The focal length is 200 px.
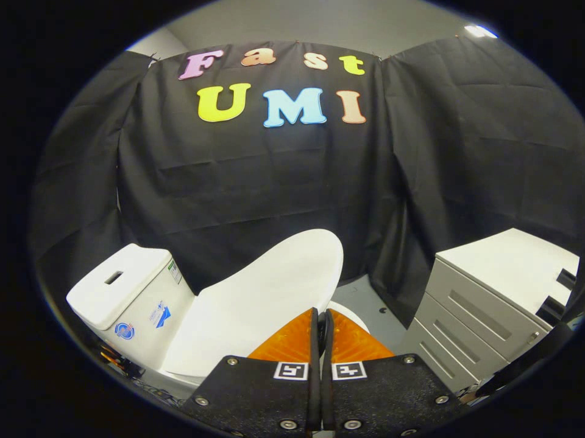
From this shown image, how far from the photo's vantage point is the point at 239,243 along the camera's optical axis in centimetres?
97.4

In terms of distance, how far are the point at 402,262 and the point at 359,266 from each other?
276 millimetres

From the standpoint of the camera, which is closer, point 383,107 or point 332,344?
point 332,344

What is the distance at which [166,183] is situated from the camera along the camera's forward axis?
85.9cm

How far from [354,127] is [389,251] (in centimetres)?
86.0

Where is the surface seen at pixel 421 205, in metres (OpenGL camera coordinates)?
(0.662, 0.090, -0.874)

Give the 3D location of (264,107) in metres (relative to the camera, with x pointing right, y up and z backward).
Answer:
(-0.174, 0.680, -0.910)

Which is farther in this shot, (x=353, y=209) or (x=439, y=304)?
(x=353, y=209)

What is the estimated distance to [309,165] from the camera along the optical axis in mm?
985

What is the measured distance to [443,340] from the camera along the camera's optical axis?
272 mm

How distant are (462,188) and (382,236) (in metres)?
0.573

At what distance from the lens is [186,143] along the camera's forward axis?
858 millimetres

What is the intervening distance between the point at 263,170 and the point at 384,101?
930 mm

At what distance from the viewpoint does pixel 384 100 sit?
3.193 ft

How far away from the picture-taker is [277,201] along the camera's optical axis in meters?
0.978

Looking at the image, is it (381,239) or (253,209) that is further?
(381,239)

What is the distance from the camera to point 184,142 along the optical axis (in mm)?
855
